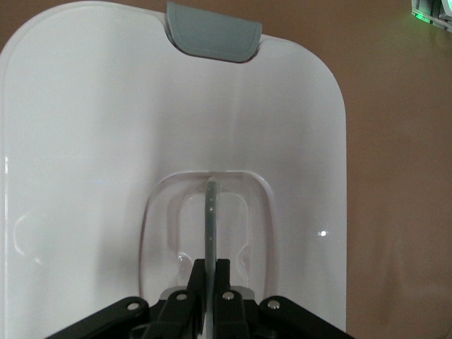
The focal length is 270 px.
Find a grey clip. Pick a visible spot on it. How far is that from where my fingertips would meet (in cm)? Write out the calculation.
Where the fingertips would meet: pixel (211, 276), depth ≈ 16.4 cm
Grey clip: pixel (212, 32), depth ≈ 19.3 cm
Forward = object depth - fingertip depth = 19.3 - 16.4 = 2.9 cm
Right of the fingertips ≈ -0.1 cm
Down from the fingertips ≈ -16.1 cm
Straight-line distance = √(forward² + right² + down²) = √(2.9² + (-0.1)² + (-16.1)²) = 16.4 cm
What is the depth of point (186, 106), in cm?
19.5
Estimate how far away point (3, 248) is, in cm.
14.9
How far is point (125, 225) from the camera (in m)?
0.184
